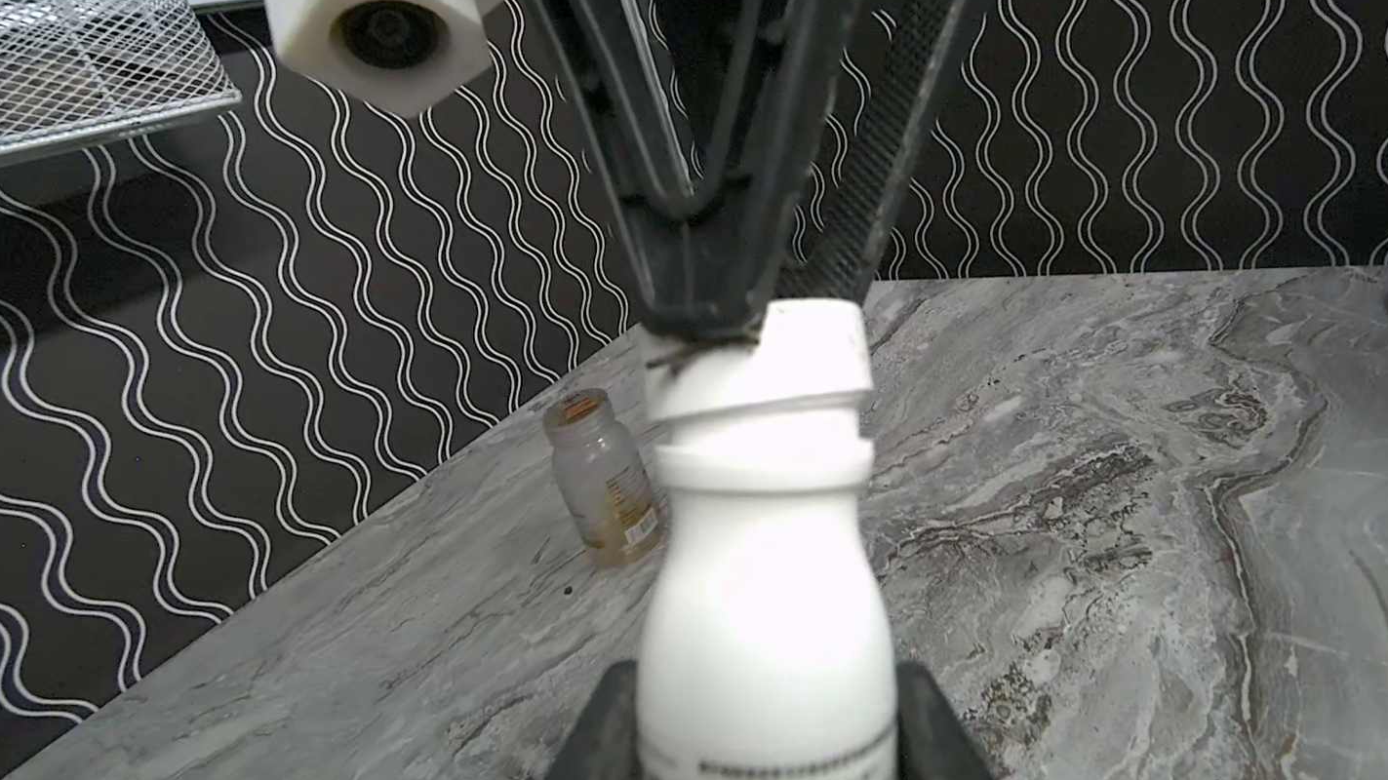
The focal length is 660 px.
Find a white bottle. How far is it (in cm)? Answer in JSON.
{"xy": [769, 660], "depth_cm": 7.1}
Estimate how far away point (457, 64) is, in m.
0.147
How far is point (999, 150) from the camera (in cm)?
61.6
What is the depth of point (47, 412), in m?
0.438
